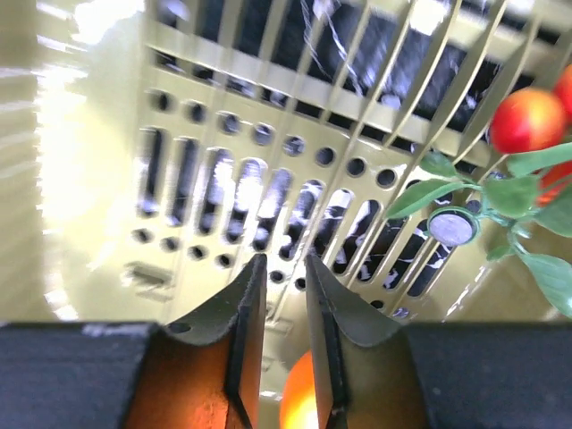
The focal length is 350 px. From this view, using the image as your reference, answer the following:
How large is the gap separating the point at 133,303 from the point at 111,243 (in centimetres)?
4.6

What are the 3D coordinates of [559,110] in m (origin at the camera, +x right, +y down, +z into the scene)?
(0.097, -0.039, 0.124)

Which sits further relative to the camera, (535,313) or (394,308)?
(394,308)

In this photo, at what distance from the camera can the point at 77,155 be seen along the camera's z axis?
0.18m

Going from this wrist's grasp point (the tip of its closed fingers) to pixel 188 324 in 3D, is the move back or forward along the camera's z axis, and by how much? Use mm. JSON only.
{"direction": "back", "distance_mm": 71}

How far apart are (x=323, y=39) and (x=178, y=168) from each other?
9.3cm

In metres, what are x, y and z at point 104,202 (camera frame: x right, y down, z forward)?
(-0.101, -0.009, 0.189)

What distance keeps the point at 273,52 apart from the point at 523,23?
10.1cm

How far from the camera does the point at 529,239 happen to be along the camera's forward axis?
0.15 metres

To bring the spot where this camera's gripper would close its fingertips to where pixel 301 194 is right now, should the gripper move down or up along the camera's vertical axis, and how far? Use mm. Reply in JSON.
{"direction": "up", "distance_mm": 32}

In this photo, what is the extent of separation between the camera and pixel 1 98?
0.15 metres

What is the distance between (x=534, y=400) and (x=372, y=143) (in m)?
0.15

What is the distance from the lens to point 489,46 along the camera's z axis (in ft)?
0.47

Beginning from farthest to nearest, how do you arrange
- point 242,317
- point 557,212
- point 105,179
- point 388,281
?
point 388,281, point 105,179, point 557,212, point 242,317

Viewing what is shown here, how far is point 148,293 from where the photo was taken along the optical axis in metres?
0.22

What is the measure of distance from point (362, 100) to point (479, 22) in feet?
0.17

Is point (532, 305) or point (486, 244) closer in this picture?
point (532, 305)

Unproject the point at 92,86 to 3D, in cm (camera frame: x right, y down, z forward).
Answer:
(-9.1, -6.1, 16.0)

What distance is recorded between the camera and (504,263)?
0.18 m

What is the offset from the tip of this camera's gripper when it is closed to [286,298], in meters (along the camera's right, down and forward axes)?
(0.000, 0.029, 0.064)

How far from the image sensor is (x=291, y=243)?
0.20 meters

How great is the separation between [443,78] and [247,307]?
0.423 feet

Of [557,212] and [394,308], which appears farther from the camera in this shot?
[394,308]

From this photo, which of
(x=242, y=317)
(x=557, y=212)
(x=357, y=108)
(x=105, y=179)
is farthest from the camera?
(x=105, y=179)

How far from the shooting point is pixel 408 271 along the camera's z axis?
198 mm

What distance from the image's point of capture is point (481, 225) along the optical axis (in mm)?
179

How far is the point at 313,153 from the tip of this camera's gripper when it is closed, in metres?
0.06
